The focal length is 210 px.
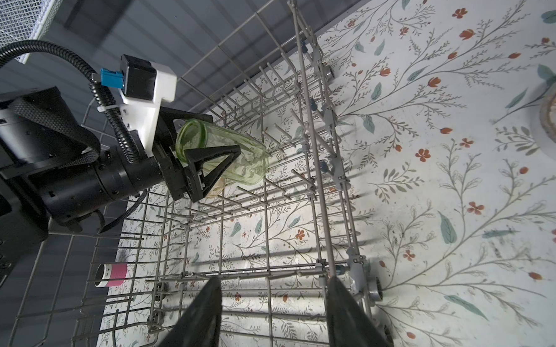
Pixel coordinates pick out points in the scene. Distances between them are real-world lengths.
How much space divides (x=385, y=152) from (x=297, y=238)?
0.187 m

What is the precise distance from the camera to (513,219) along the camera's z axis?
0.226 metres

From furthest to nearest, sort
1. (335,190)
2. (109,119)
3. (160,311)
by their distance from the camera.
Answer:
(160,311), (335,190), (109,119)

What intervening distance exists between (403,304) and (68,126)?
0.400 meters

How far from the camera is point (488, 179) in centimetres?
24.5

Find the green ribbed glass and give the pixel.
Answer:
[249, 161]

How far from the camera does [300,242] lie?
0.352 metres

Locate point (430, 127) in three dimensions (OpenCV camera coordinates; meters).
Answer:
(0.208, -0.059, 0.291)

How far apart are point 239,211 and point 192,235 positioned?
0.513 ft

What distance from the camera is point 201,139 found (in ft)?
0.925

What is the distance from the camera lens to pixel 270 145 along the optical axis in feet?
1.487

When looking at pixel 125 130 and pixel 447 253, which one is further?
pixel 447 253

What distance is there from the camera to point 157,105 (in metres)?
0.216

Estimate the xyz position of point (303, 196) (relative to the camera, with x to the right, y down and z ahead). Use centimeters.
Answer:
(4.4, 3.7, 37.3)

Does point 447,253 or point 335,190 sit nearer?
point 447,253

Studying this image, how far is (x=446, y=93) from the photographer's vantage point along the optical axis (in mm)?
292

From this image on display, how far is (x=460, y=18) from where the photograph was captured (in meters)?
0.309

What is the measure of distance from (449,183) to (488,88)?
4.87 inches
